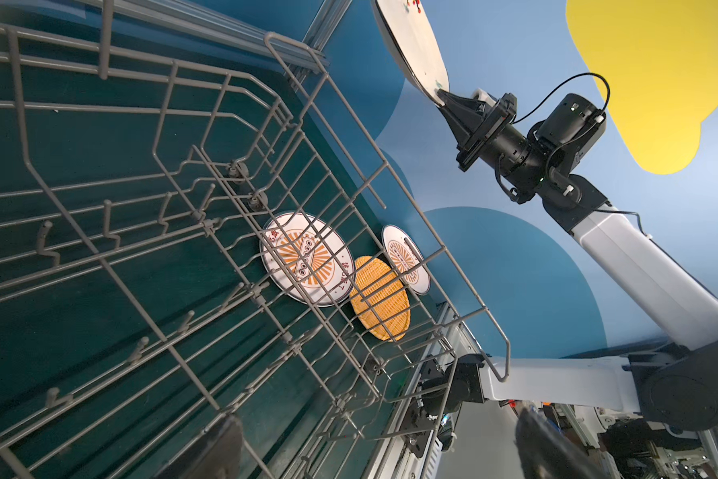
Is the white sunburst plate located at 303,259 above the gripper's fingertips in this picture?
yes
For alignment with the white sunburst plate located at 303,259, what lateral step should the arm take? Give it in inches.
left by 4.6
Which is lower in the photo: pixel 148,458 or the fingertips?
pixel 148,458
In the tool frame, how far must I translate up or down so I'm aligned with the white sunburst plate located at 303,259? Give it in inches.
down by 3.8
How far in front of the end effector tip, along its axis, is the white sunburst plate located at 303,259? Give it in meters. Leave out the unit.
0.340
